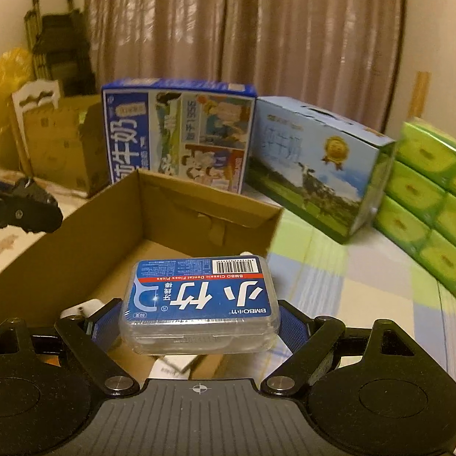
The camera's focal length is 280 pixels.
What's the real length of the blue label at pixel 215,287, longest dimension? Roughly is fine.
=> 0.07 metres
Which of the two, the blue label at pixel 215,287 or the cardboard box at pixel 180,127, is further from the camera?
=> The cardboard box
